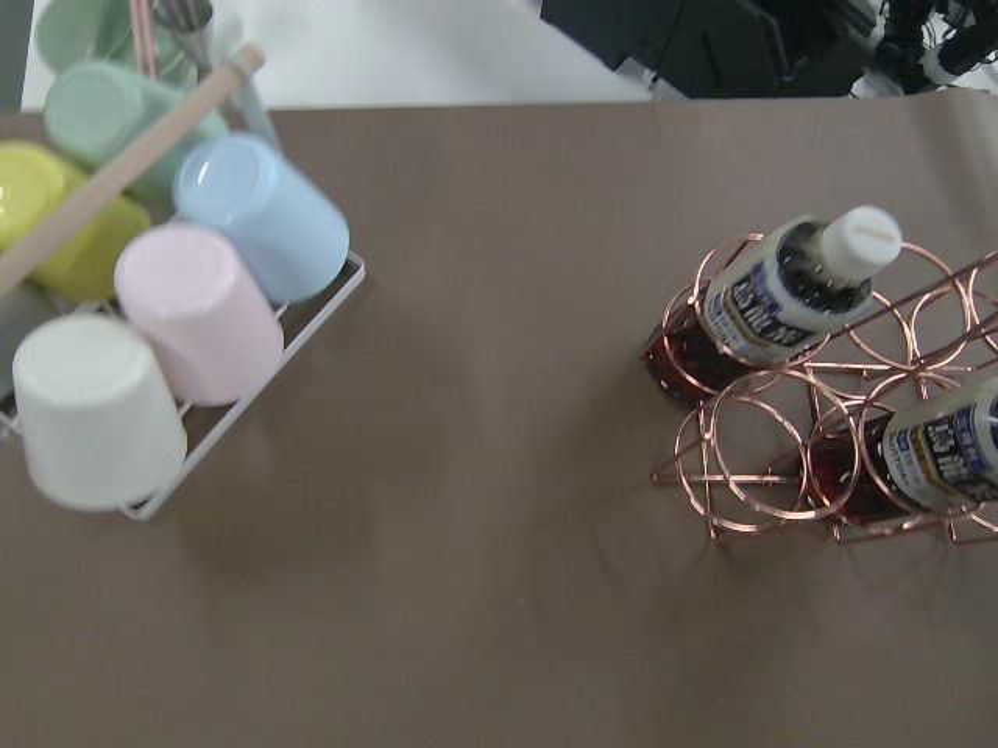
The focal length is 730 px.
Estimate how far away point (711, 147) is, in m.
0.595
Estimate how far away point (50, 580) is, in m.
0.464
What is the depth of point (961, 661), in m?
0.469
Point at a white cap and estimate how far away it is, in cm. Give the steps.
Pixel: (861, 242)
Edges: (840, 218), (877, 270)
Apparent span = sqrt((877 - 840)^2 + (270 - 218)^2) = 64 px
Actual span: about 2.9 cm
Depth = focal length * actual span / apparent span = 730 * 2.9 / 64 = 33.1 cm
